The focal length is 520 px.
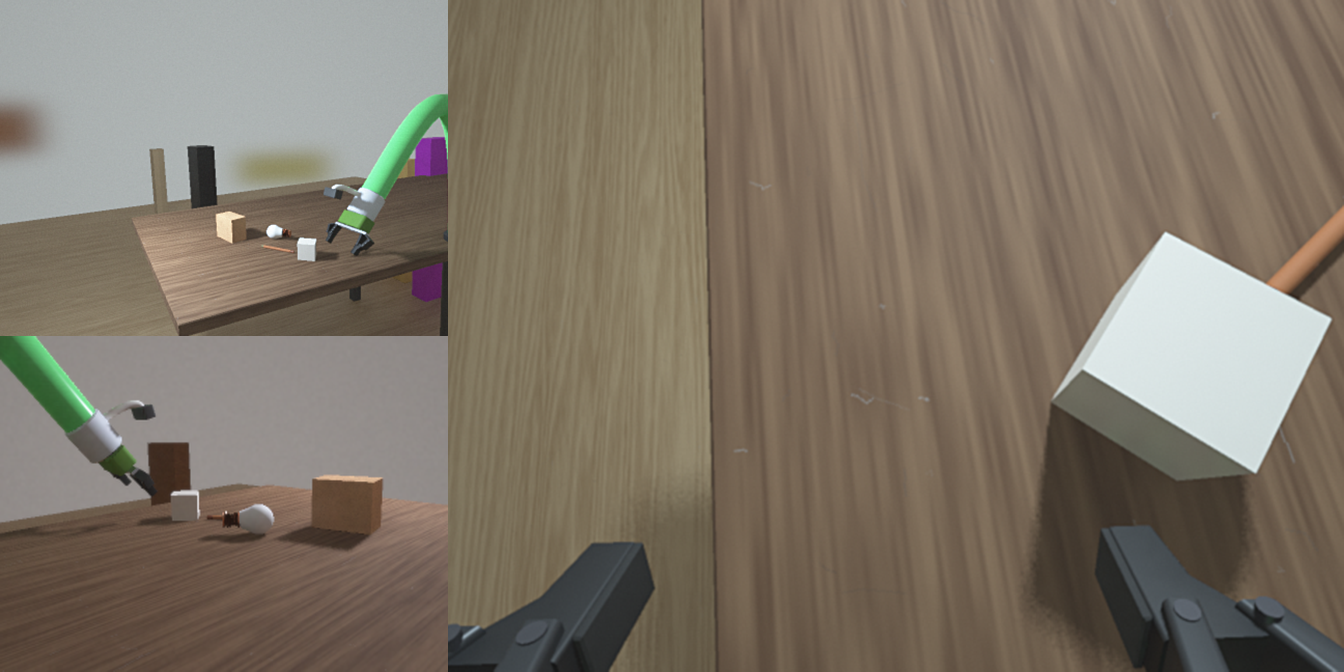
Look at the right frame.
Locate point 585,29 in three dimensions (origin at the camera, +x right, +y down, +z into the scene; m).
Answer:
(-0.811, -0.804, 1.426)

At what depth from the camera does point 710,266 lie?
20.7 centimetres

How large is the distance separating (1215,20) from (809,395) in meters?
0.232

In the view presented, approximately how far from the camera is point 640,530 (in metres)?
1.016

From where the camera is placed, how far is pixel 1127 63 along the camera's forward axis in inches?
8.52

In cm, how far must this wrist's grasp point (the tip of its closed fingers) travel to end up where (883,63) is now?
20.1

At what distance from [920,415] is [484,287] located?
1388 mm

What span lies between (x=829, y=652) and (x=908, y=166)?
17.4 cm

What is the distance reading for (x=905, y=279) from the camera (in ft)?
0.647

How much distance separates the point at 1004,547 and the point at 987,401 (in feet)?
0.156

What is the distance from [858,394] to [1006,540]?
6.9cm

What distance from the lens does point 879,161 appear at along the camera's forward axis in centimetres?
21.4

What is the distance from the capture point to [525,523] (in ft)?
3.426

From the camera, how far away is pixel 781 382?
0.190 metres

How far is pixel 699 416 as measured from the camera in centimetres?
107.2

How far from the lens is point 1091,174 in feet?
0.664

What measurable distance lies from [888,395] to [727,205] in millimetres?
103

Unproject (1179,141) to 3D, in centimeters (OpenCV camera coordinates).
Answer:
(11.3, -7.8, 20.3)

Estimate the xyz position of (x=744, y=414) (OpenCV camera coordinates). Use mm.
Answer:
(-53, 27, 188)
